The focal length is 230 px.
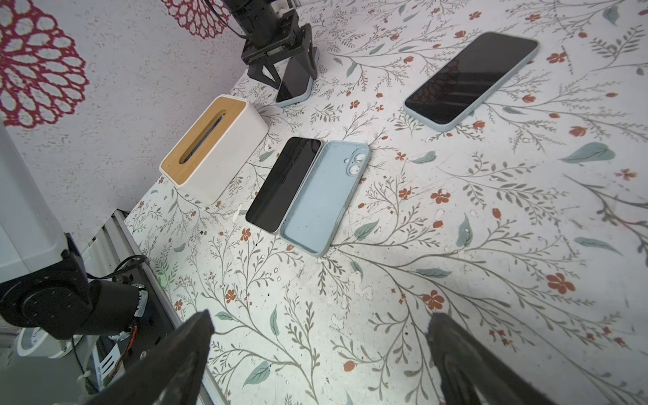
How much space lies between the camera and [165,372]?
68 millimetres

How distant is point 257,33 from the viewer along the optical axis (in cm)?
35.4

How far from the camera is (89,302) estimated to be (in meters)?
0.27

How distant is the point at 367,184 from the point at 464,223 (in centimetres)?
11.1

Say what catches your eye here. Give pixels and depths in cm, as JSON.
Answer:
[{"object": "cased phone", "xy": [294, 87], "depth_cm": 44.3}]

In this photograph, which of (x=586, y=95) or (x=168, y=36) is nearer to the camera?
(x=586, y=95)

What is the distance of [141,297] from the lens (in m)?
0.33

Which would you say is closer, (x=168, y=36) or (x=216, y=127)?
(x=216, y=127)

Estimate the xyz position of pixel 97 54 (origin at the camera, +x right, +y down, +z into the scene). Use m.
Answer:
(-0.453, -0.270, 0.455)

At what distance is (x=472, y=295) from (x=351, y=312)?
0.11 metres

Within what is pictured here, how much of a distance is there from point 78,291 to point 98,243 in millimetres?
347

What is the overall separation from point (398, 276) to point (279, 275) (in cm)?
13.8

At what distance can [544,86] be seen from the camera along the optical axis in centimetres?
24.6

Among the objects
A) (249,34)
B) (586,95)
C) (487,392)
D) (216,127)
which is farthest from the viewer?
(216,127)

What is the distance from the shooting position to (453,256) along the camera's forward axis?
20.7 cm

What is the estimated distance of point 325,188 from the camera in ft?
1.00

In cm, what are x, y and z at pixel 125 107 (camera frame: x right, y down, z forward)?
(-44.4, -19.2, 51.0)

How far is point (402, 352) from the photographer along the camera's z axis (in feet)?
0.62
